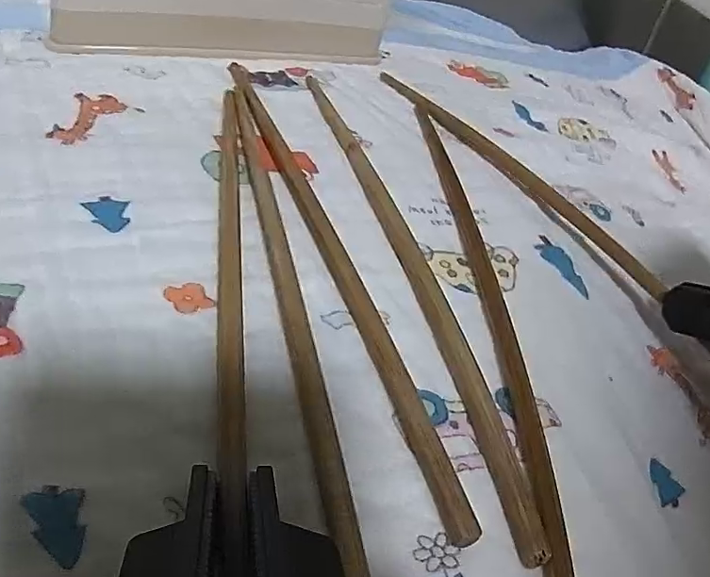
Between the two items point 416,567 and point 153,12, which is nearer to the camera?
point 416,567

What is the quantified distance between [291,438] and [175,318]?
0.047 m

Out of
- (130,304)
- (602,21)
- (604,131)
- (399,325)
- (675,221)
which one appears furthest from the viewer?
(602,21)

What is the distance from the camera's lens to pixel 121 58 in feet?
0.842

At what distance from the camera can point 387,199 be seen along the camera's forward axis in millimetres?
220

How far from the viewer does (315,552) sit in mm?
90

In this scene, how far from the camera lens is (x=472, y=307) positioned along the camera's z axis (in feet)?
0.652

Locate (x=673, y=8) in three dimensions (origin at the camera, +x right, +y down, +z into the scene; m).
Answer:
(0.395, -0.330, 0.558)

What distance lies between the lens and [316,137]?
0.811 ft

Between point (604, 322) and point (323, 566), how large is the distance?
0.563 ft

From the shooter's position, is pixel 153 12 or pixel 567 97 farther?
pixel 567 97

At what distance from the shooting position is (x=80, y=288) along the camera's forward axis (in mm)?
152

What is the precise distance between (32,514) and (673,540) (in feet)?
0.609

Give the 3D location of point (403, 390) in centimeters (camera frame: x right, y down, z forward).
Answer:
(1.4, 2.8, 15.9)

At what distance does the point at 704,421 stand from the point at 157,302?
0.210 meters

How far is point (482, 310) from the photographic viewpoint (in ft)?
0.654

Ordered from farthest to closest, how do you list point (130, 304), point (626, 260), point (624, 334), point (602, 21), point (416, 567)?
point (602, 21), point (626, 260), point (624, 334), point (130, 304), point (416, 567)

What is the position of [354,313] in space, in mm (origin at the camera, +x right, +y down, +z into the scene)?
(0, 7, 176)

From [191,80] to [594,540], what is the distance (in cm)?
24.9

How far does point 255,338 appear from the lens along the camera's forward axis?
160 millimetres

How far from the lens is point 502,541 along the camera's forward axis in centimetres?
13.9

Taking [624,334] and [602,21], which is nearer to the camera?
[624,334]

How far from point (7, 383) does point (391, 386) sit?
0.103 metres
